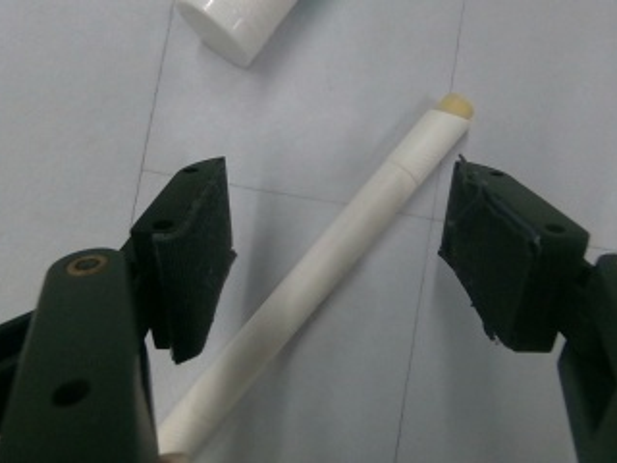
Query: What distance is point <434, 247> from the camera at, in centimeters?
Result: approximately 13.2 cm
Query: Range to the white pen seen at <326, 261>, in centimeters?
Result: approximately 12.6 cm
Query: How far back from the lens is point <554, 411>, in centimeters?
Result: approximately 12.9 cm
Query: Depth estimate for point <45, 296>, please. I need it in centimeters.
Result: approximately 6.8 cm
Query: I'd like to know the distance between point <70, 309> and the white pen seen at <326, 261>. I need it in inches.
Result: approximately 2.9 in
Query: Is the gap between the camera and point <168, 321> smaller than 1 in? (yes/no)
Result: no
